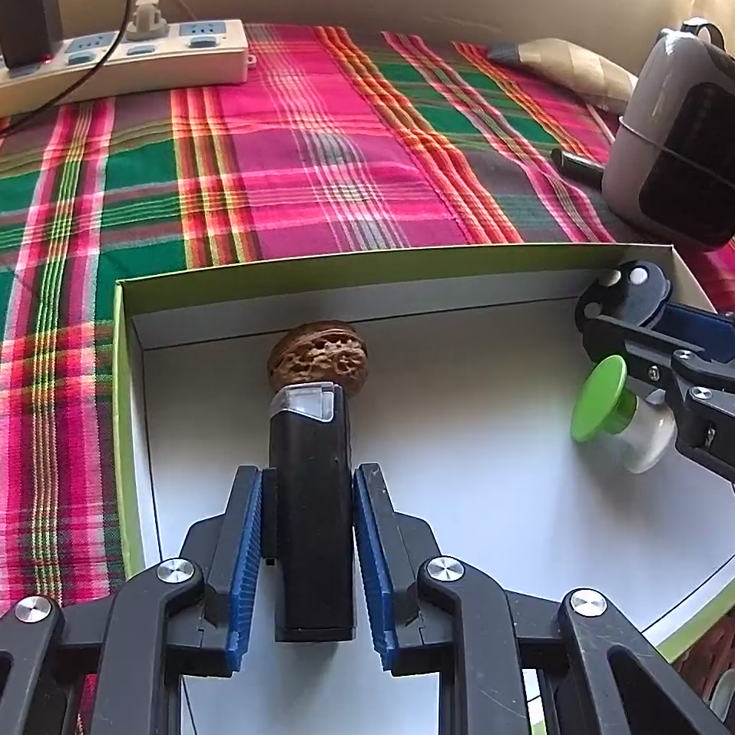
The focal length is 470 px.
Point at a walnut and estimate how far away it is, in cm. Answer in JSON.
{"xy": [317, 359], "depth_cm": 13.3}
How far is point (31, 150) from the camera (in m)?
0.220
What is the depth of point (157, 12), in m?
0.255
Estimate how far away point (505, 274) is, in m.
0.165
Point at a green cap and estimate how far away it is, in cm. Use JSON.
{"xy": [602, 401], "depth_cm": 13.4}
